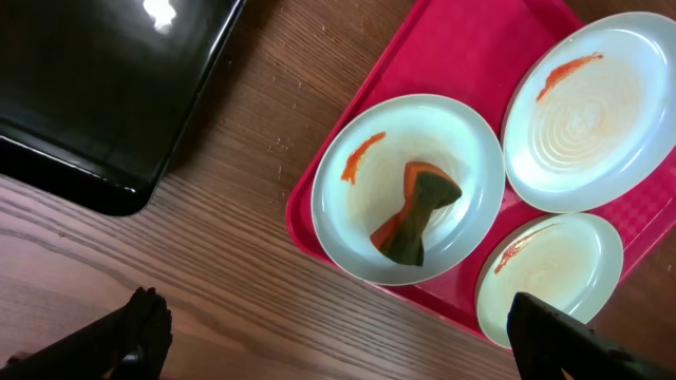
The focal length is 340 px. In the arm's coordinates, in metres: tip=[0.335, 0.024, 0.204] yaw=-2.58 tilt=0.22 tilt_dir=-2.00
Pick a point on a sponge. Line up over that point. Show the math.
Sponge: pixel (414, 206)
Going straight down, the gripper lands at: (291, 149)
Gap right in the picture ≈ 0.107 m
Gap up in the picture ≈ -0.052 m
Picture right, in the arm's axes = (cos(yaw), sin(yaw)) = (cos(-2.58), sin(-2.58)) = (-0.846, -0.533)
Picture up, in the arm's axes = (-sin(yaw), cos(yaw)) = (0.533, -0.846)
Move = gap right × picture right + gap up × picture up = 0.107 × (-0.846, -0.533) + (-0.052) × (0.533, -0.846) = (-0.118, -0.013) m
Goal = tip + move = (0.335, 0.024) + (-0.118, -0.013) = (0.217, 0.011) m
Distance to move = √((-0.118)² + (-0.013)²) = 0.119 m
Lined up to begin with (within 0.02 m)? 0.119 ≥ 0.02, so no
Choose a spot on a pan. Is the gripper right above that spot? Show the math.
Pan: pixel (107, 84)
Going straight down, the gripper lands at: (291, 149)
Gap right in the picture ≈ -0.135 m
Gap up in the picture ≈ 0.053 m
Picture right, in the arm's axes = (cos(yaw), sin(yaw)) = (cos(-2.58), sin(-2.58)) = (-0.846, -0.533)
Picture up, in the arm's axes = (-sin(yaw), cos(yaw)) = (0.533, -0.846)
Move = gap right × picture right + gap up × picture up = -0.135 × (-0.846, -0.533) + 0.053 × (0.533, -0.846) = (0.142, 0.027) m
Goal = tip + move = (0.335, 0.024) + (0.142, 0.027) = (0.477, 0.051) m
Distance to move = √(0.142² + 0.027²) = 0.145 m
Lined up (within 0.02 m)? 0.145 ≥ 0.02, so no
